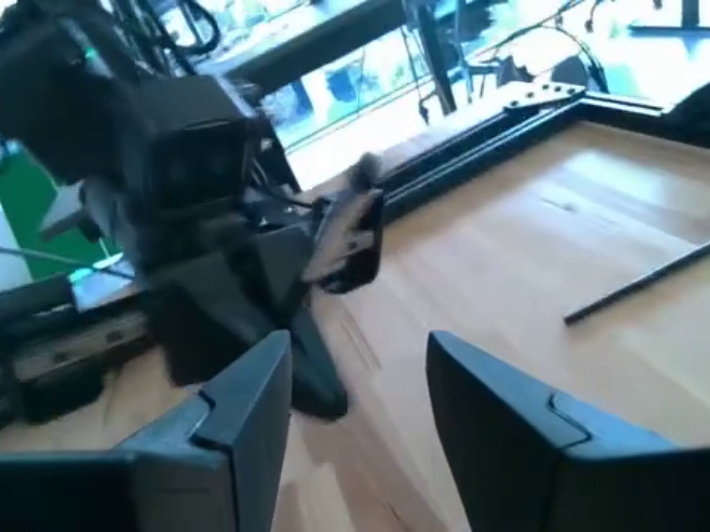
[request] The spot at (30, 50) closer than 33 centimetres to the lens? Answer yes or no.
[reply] Yes
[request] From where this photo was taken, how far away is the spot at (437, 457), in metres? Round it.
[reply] 0.26 metres
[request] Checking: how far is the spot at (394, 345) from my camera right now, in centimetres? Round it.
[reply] 34 centimetres
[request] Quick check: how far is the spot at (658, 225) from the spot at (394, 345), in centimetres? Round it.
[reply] 20 centimetres
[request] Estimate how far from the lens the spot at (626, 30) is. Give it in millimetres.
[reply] 3037 millimetres
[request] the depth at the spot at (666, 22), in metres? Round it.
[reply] 2.85 metres
